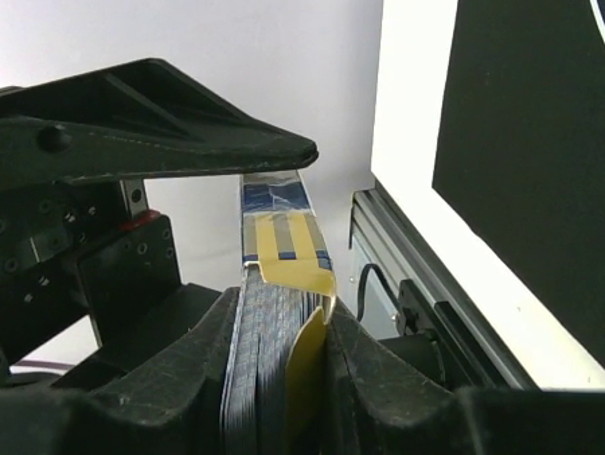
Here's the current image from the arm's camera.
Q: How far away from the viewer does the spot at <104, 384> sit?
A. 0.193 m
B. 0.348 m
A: A
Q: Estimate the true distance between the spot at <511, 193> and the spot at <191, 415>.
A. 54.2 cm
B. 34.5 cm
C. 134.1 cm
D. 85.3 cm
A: B
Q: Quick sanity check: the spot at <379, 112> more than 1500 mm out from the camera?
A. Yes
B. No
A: B
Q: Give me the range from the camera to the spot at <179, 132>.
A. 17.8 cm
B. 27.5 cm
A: A
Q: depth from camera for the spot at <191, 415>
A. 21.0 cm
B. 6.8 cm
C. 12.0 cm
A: B
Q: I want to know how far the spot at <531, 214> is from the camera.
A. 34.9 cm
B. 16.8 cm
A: A
